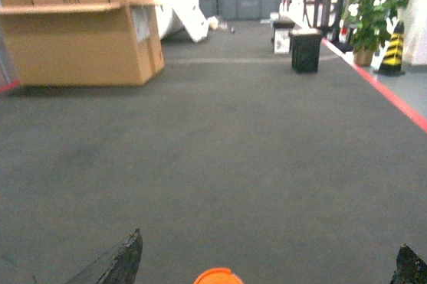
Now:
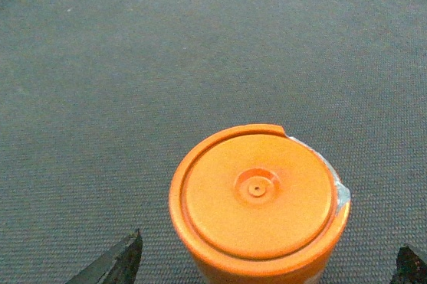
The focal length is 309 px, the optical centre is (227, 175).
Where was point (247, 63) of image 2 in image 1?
[232, 219]
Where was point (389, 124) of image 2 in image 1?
[300, 263]
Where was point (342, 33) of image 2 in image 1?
[288, 204]
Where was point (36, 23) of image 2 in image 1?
[110, 175]
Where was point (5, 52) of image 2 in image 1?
[92, 194]
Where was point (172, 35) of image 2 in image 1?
[191, 194]
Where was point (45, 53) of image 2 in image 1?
[116, 197]
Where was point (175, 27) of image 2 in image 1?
[194, 188]
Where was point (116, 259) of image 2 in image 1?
on the gripper
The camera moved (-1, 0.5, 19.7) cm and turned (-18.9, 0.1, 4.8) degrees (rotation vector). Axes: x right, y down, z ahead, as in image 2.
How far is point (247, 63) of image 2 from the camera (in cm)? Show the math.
In image 1: (232, 219)
Lens distortion: small
Corrected for the turn = (232, 219) rotated by (18.9, -0.1, -4.8) degrees = (231, 116)
Parallax in y = 116 - 63 = 53 px
Pixels from centre = 116 - 175 = -59 px
Depth = (focal length * move down - pixels from centre * move ahead) / parallax = (309 * 0.5 - (-59) * 19.7) / 53 = (154.5 - (-1162.3)) / 53 = 1316.8 / 53 = 24.8 cm
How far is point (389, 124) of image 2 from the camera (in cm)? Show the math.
In image 1: (300, 263)
Lens distortion: small
Corrected for the turn = (300, 263) rotated by (18.9, -0.1, -4.8) degrees = (300, 153)
Parallax in x = 300 - 389 = -89 px
Pixels from centre = 300 - 227 = 73 px
Depth = (focal length * move right - pixels from centre * move ahead) / parallax = (309 * (-1) - 73 * 19.7) / (-89) = (-309 - 1438.1) / (-89) = -1747.1 / (-89) = 19.6 cm
